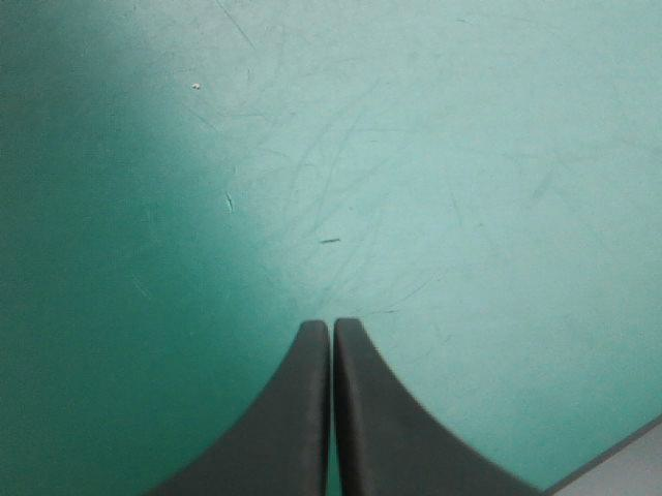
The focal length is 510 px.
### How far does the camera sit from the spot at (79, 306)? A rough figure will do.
9 in.

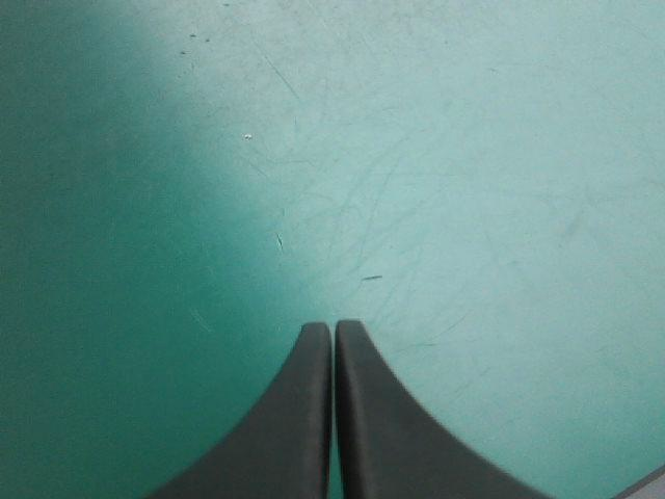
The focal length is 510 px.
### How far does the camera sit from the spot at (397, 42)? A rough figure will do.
12 in.

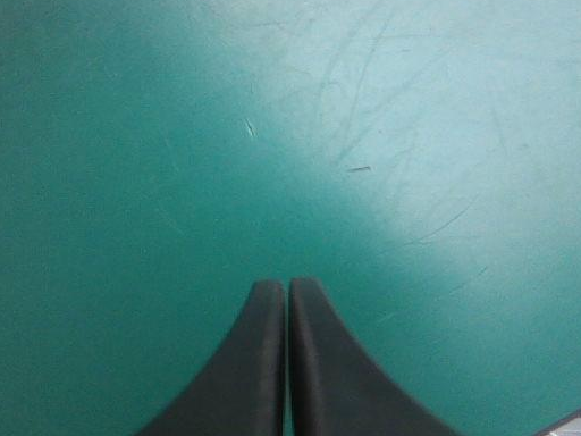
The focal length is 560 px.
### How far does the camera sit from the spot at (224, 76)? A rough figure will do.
10 in.

